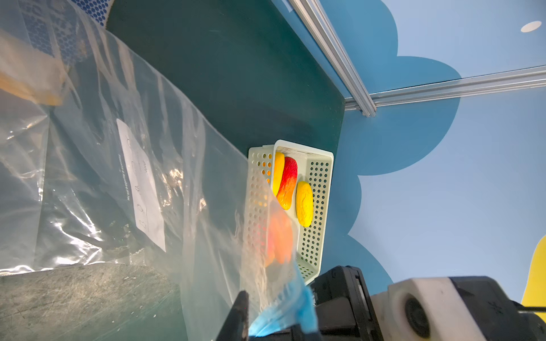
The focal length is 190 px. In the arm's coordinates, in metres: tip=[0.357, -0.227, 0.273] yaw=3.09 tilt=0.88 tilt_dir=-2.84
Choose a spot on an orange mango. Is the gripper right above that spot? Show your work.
Orange mango: at (287, 186)
Spot straight below the gripper: (130, 199)
Offset right in the picture ≈ 0.281 m
Offset up in the picture ≈ -0.022 m, ignoring height (the point only appears above the landing spot because of the viewpoint)
Picture right, in the arm's axes = (cos(yaw), sin(yaw)) = (cos(3.09), sin(3.09)) = (-0.999, 0.052)
Picture up, in the arm's axes = (-sin(yaw), cos(yaw)) = (-0.052, -0.999)
Move = offset right * picture right + offset up * picture up = 0.281 * (-0.999, 0.052) + (-0.022) * (-0.052, -0.999) = (-0.280, 0.037) m
New position = tip + move = (0.357, -0.227) + (-0.280, 0.037) = (0.077, -0.190) m
Length of the move = sqrt((-0.280)^2 + 0.037^2) = 0.282 m
Lined up (within 0.02 m)? 0.282 >= 0.02, so no
